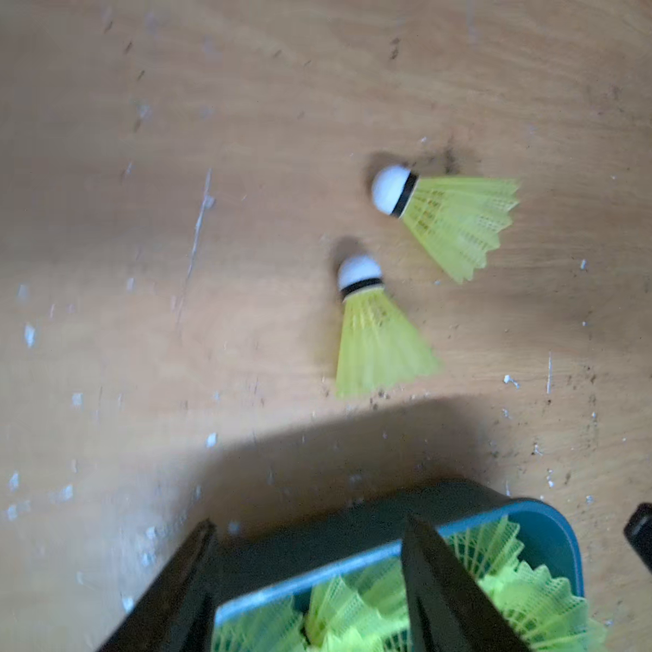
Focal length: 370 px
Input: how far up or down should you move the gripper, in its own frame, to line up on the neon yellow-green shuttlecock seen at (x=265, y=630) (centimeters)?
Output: Down 14.0 cm
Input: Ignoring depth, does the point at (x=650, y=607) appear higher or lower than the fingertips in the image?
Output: Lower
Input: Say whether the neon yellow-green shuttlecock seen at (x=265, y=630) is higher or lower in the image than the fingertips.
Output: Lower
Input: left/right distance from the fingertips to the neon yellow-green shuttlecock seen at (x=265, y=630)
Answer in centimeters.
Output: Left 2.0 cm
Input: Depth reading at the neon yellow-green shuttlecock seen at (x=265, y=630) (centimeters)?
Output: 20.0 cm
